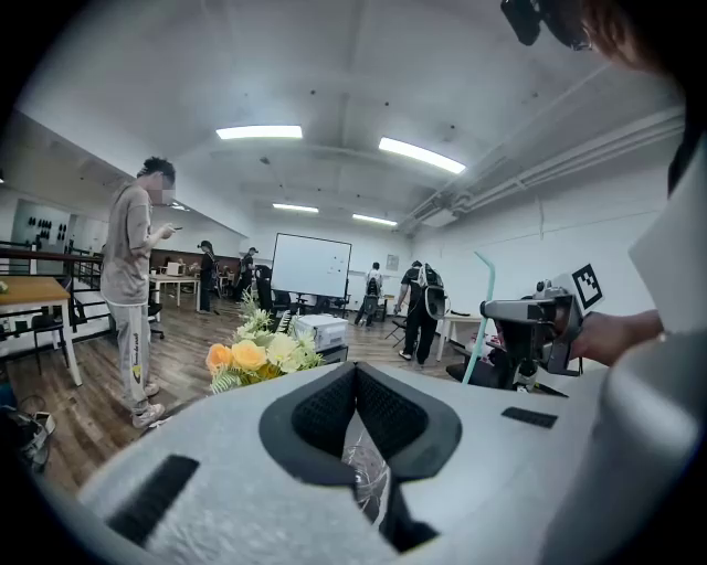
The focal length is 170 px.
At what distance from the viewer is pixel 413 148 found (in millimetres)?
1670

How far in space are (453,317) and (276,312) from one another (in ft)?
9.029

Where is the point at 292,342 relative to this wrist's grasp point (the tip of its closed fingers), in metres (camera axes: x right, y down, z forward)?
(-0.095, 0.034, 0.111)

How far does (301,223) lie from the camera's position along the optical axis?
5121 mm

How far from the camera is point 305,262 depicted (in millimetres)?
2546

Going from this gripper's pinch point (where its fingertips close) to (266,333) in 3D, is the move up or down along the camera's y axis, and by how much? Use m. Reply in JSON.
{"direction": "down", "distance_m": 0.029}

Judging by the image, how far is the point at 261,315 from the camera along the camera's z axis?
0.891 feet

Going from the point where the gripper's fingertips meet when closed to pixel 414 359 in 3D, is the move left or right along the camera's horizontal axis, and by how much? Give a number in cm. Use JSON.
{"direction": "right", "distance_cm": 97.7}

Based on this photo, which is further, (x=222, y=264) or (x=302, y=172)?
(x=222, y=264)

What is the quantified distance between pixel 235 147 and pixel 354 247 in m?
4.092

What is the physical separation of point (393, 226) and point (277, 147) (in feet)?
12.929

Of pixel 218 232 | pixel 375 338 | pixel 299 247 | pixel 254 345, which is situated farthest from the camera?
pixel 218 232

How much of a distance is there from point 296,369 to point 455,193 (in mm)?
4016

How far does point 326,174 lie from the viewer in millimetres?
3466

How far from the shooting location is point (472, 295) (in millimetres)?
2975

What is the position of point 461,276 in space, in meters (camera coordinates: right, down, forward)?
(2.414, -0.103, 3.354)

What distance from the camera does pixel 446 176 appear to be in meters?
2.747

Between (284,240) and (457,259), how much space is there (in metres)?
3.687

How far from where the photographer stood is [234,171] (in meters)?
3.178

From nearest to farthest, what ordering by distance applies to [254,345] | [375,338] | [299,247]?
1. [254,345]
2. [299,247]
3. [375,338]

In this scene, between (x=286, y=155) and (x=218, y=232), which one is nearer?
(x=286, y=155)

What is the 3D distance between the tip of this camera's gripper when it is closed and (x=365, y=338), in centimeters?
332.0

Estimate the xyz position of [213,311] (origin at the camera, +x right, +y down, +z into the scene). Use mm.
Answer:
(-3224, 713, 3160)

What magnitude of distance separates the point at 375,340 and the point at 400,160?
11.516ft

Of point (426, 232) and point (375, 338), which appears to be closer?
point (375, 338)

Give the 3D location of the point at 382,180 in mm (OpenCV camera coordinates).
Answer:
(668, -2291, 3419)

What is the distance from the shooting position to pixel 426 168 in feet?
8.844
